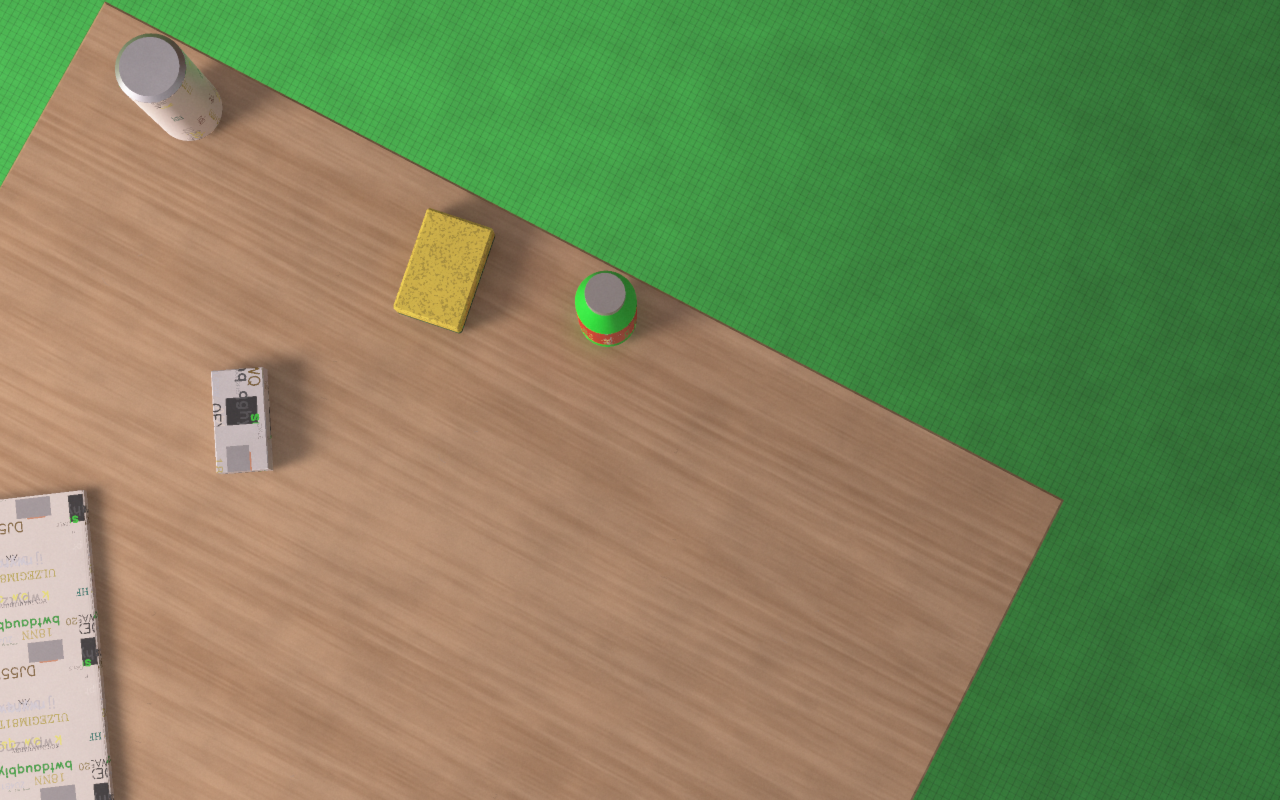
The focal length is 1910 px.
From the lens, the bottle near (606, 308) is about 1.40 meters away.
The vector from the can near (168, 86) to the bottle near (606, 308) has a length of 0.37 meters.
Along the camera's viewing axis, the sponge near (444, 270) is 1.51 meters out.
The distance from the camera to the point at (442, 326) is 1.52 meters.
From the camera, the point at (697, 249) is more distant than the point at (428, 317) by 0.78 meters.
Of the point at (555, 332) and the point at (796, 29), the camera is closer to the point at (555, 332).
